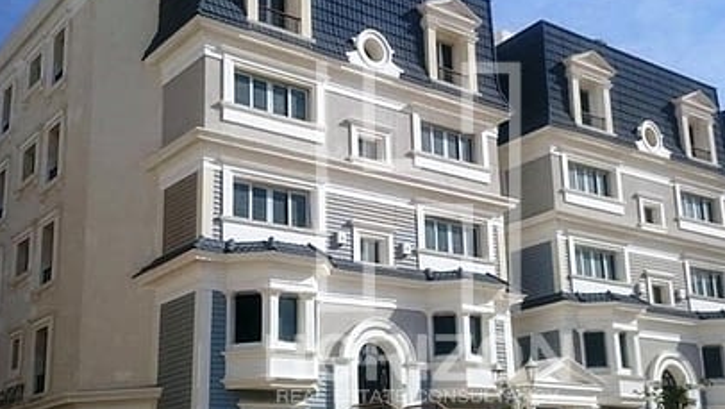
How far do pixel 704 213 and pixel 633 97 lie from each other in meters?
5.99

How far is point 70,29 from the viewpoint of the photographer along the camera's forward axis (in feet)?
101

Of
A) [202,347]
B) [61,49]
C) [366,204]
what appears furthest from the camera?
[61,49]

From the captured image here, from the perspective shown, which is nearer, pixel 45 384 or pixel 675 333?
pixel 45 384

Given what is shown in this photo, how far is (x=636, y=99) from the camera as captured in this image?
3753cm

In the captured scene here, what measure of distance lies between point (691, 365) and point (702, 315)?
2173 millimetres

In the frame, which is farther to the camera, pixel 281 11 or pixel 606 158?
pixel 606 158

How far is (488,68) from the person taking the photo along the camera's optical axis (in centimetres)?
3223

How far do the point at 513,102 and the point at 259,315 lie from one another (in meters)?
15.8

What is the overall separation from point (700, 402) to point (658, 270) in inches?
212

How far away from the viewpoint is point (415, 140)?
28.8m

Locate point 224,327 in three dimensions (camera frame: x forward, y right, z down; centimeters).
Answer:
(2338, -349, 312)

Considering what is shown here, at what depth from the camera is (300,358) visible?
76.4ft

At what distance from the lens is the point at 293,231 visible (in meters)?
25.4

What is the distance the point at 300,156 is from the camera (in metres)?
25.9

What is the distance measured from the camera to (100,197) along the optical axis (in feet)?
91.3

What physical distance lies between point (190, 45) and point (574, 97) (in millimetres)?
15597

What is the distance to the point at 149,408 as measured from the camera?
2419 cm

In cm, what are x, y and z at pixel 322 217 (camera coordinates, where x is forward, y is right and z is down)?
(2604, -113, 36)

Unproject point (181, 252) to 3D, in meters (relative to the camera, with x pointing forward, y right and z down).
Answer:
(23.58, -4.59, 1.23)

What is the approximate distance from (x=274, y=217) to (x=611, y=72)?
17398 millimetres

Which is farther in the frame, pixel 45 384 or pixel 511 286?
pixel 511 286

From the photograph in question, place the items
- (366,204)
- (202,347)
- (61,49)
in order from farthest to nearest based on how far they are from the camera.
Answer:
(61,49), (366,204), (202,347)
